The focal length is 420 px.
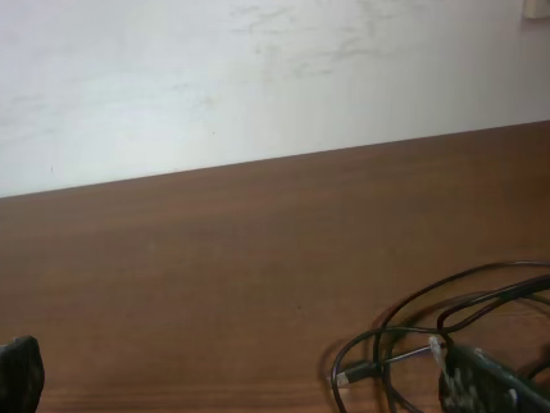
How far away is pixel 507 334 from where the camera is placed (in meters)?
0.30

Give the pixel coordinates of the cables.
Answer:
(537, 285)

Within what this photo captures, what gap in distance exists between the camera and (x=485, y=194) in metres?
0.46

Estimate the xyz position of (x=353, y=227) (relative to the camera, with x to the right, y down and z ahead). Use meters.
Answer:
(0.081, 0.022, 0.441)

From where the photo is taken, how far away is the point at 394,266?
0.38 metres

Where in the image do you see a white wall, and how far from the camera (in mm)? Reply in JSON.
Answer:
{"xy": [223, 68], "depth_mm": 566}

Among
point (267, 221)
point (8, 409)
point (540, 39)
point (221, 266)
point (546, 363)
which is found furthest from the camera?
point (540, 39)

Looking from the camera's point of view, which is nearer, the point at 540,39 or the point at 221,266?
the point at 221,266

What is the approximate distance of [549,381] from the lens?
26.5 centimetres

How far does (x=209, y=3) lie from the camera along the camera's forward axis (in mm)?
527

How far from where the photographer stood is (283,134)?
0.61m

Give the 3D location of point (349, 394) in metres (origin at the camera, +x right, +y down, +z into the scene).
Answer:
(0.048, 0.122, 0.272)

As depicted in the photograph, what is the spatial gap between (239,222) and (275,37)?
255 mm

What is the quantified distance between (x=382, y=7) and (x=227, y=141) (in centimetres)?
27.2

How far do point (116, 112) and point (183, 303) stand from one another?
34.7 centimetres

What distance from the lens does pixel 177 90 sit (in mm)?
578

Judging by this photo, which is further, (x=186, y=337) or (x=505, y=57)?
(x=505, y=57)

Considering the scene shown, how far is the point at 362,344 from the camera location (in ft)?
1.01

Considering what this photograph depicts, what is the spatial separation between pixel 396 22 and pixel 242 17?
198 mm
